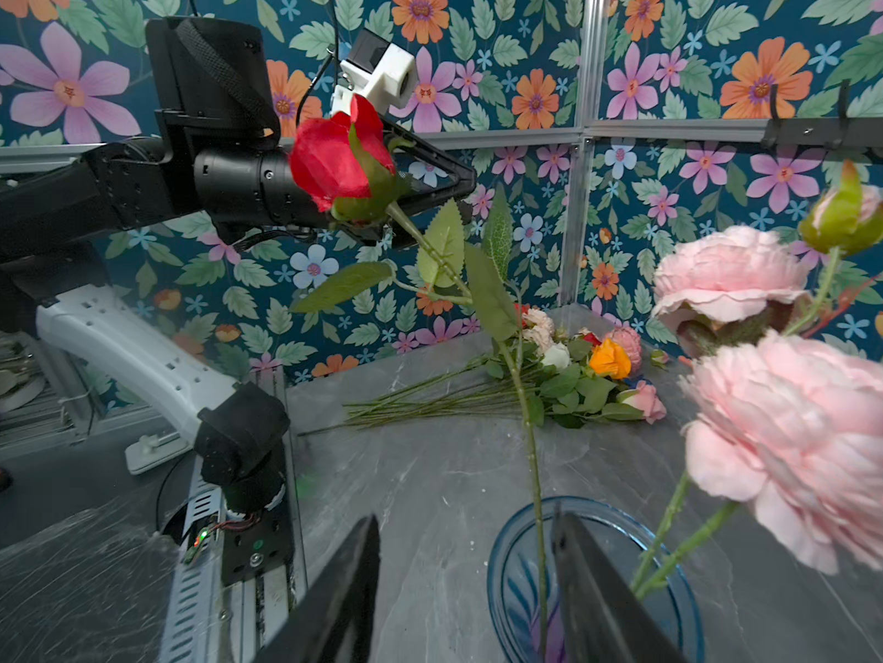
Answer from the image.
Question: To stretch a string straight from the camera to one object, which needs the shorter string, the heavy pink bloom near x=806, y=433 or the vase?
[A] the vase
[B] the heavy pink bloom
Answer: [B] the heavy pink bloom

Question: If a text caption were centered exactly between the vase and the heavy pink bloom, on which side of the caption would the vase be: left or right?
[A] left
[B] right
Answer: [A] left

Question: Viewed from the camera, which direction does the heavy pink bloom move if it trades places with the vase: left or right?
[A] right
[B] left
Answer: [B] left

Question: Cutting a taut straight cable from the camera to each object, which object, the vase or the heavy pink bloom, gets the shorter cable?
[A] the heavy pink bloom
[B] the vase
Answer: [A] the heavy pink bloom

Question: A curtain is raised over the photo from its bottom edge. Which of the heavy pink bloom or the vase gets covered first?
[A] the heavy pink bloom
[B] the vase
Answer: [B] the vase

